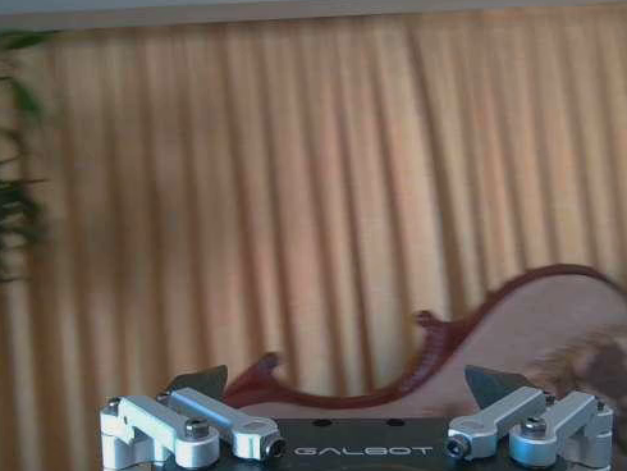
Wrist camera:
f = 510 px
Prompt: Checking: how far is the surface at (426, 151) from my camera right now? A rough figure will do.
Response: ~2.4m

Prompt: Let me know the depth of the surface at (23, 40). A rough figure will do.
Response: ~1.7m

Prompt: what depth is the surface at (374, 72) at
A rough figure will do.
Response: ~2.4m

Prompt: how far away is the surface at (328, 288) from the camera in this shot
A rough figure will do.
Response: ~2.3m

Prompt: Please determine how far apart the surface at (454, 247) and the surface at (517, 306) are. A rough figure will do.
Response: ~0.6m

